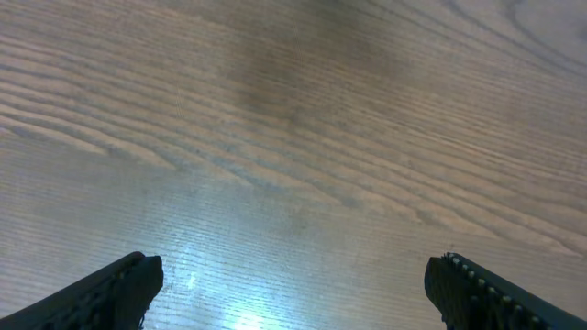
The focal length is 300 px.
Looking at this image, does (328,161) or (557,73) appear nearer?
(328,161)

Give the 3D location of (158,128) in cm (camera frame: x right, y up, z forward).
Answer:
(-12.5, 3.4, 27.1)

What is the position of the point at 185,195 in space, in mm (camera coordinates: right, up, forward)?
(-102, -28, 275)

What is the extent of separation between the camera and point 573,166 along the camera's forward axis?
33.1 centimetres

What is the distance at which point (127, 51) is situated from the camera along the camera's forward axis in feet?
0.872

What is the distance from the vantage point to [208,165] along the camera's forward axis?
277mm

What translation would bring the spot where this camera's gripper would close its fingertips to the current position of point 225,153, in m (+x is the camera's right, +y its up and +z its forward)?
(-0.065, 0.045, 0.184)

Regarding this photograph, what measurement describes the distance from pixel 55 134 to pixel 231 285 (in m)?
0.208

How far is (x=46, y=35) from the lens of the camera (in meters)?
0.257

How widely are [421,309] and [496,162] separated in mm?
175

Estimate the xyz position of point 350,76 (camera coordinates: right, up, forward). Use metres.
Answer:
(0.054, 0.088, 0.294)

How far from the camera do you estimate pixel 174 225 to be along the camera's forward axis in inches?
10.78

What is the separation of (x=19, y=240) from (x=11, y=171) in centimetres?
6.0

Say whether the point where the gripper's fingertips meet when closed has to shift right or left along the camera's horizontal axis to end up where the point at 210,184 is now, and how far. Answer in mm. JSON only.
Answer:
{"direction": "left", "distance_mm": 79}

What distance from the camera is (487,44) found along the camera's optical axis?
0.315m

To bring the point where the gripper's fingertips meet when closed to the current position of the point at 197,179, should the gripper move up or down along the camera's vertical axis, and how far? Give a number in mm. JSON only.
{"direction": "up", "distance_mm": 21}

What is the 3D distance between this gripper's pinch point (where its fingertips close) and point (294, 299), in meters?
0.218

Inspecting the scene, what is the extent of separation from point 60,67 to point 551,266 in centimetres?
53.6

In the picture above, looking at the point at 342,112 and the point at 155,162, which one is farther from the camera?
the point at 342,112

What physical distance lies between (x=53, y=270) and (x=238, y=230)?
0.164 m

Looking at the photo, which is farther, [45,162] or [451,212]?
[451,212]

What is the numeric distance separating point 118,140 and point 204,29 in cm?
12.8

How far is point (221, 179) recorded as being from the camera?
279 millimetres

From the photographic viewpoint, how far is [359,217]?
0.298 meters

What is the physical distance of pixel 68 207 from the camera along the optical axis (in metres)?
0.261
